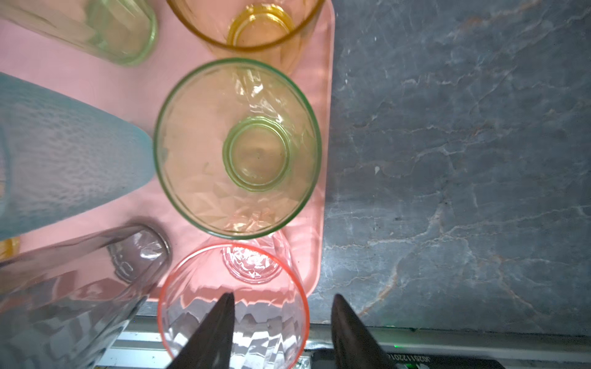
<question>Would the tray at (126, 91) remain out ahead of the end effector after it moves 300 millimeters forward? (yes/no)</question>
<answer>no</answer>
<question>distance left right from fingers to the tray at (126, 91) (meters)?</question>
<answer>left 0.139 meters</answer>
